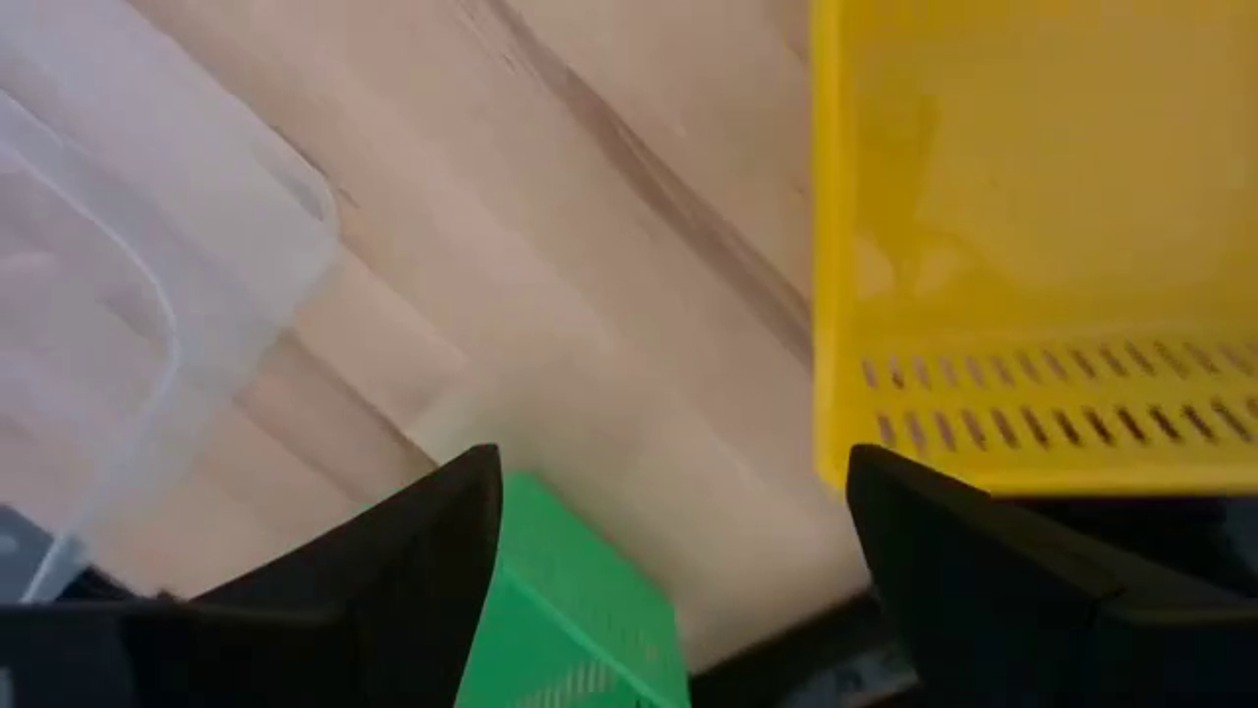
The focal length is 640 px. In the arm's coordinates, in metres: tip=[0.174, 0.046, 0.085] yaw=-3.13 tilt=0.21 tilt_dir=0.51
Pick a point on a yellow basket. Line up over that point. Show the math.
Yellow basket: at (1036, 124)
Spot straight below the gripper: (717, 280)
Offset right in the picture ≈ 0.077 m
Offset up in the picture ≈ 0.048 m
Picture right, in the arm's axes = (cos(yaw), sin(yaw)) = (cos(-3.13), sin(-3.13)) = (-1.000, -0.012)
Picture up, in the arm's axes = (-sin(yaw), cos(yaw)) = (0.012, -1.000)
Move = offset right * picture right + offset up * picture up = 0.077 * (-1.000, -0.012) + 0.048 * (0.012, -1.000) = (-0.076, -0.049) m
Goal = tip + move = (0.174, 0.046) + (-0.076, -0.049) = (0.098, -0.003) m
Distance to move = sqrt((-0.076)^2 + (-0.049)^2) = 0.090 m
Lined up already (within 0.02 m)? 0.090 >= 0.02, so no
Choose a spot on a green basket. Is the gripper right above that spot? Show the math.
Green basket: at (592, 638)
Spot straight below the gripper: (717, 280)
Offset right in the picture ≈ -0.027 m
Offset up in the picture ≈ -0.097 m
Picture right, in the arm's axes = (cos(yaw), sin(yaw)) = (cos(-3.13), sin(-3.13)) = (-1.000, -0.012)
Picture up, in the arm's axes = (-sin(yaw), cos(yaw)) = (0.012, -1.000)
Move = offset right * picture right + offset up * picture up = -0.027 * (-1.000, -0.012) + (-0.097) * (0.012, -1.000) = (0.026, 0.097) m
Goal = tip + move = (0.174, 0.046) + (0.026, 0.097) = (0.200, 0.143) m
Distance to move = sqrt(0.026^2 + 0.097^2) = 0.100 m
Lined up (within 0.02 m)? 0.100 >= 0.02, so no
